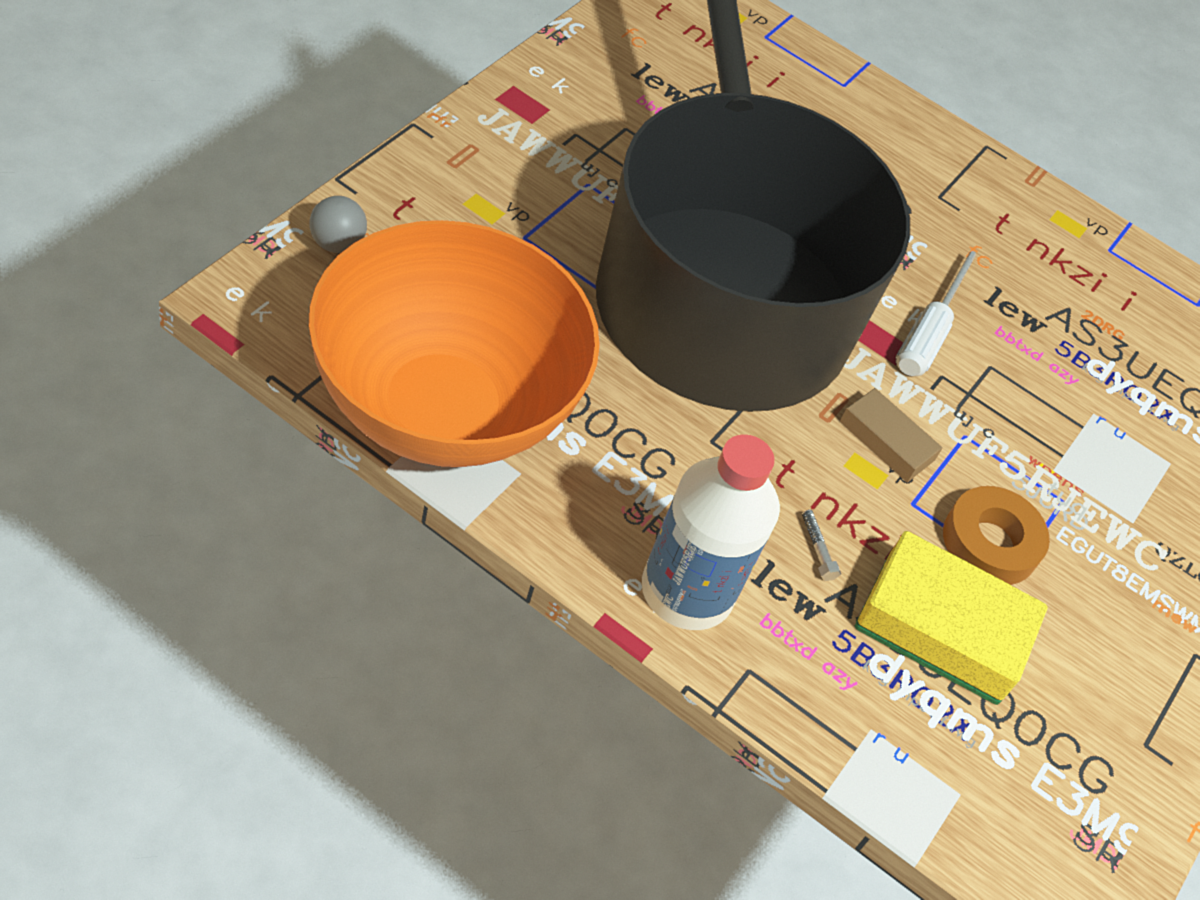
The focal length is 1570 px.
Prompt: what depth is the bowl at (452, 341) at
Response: roughly 1067 millimetres

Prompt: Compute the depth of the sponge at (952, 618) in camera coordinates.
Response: roughly 977 millimetres

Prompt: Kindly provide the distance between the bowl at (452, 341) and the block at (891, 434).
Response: roughly 308 millimetres

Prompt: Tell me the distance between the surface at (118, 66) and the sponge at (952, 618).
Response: roughly 1473 millimetres

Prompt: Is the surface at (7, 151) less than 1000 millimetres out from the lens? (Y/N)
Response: N

